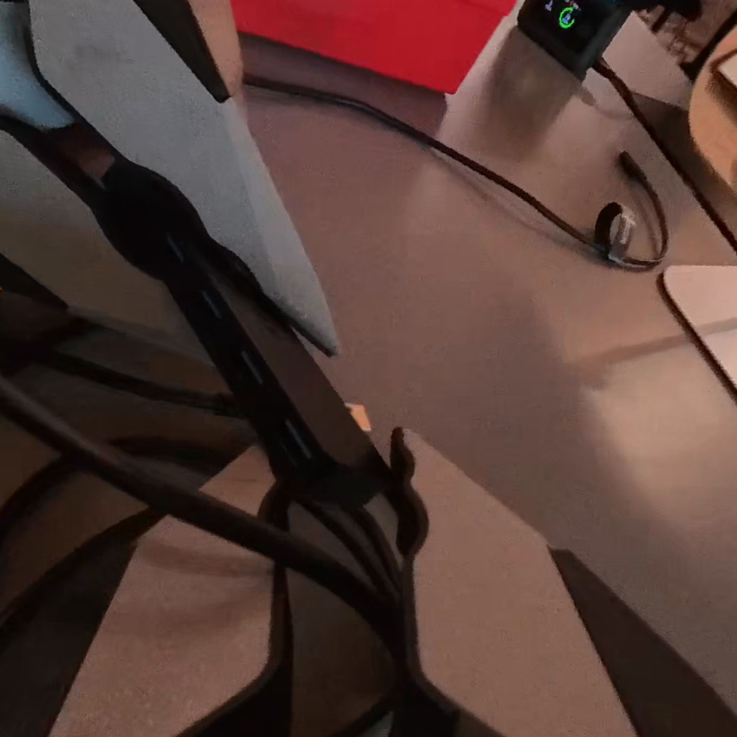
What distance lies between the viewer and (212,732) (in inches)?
2.26

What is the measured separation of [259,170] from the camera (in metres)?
0.148

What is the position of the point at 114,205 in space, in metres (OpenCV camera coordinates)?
(-0.066, -0.039, 0.155)

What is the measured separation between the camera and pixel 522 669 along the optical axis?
68 mm

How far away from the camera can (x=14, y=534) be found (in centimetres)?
14.2

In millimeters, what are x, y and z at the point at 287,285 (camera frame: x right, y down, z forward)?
(-22, -19, 152)

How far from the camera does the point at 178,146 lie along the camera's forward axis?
0.142 m

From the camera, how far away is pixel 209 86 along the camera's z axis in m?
0.140

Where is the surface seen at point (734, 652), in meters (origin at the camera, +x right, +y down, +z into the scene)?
(0.152, 0.119, 0.222)

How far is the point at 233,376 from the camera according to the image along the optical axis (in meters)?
0.125

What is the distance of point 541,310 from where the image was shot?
31.9 cm

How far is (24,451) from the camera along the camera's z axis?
157mm
